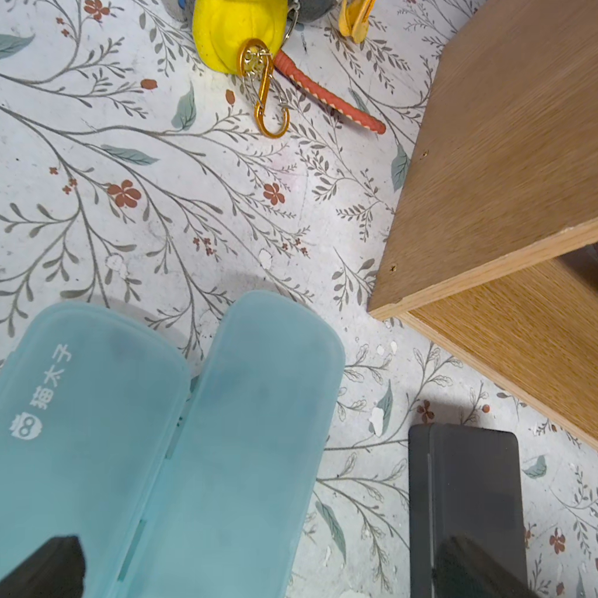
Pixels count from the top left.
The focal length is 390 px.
camera range to the plush keychain toy = 21.1 centimeters
the plush keychain toy lateral offset from jaws = left 1.6 centimeters
EE-frame vertical error the plush keychain toy = up 13.5 centimeters
